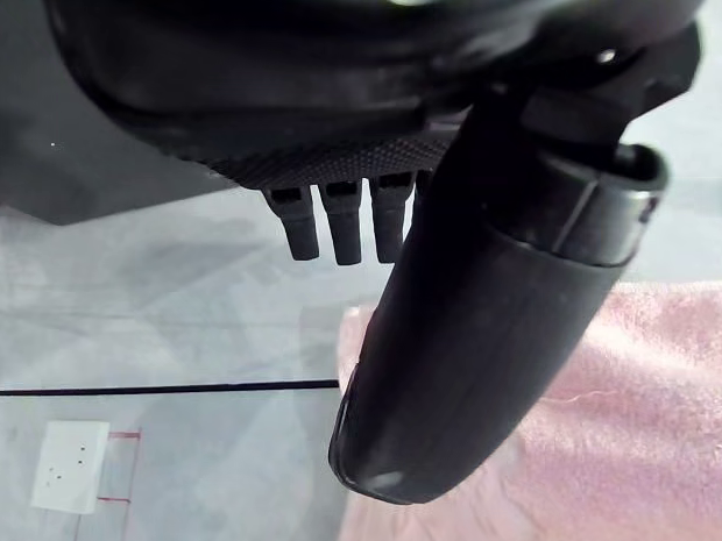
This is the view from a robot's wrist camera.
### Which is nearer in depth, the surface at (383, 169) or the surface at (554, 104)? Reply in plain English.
The surface at (554, 104) is nearer.

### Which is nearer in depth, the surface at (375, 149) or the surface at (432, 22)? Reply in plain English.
The surface at (432, 22) is nearer.

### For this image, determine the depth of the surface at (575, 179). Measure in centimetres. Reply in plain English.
4.2 centimetres.

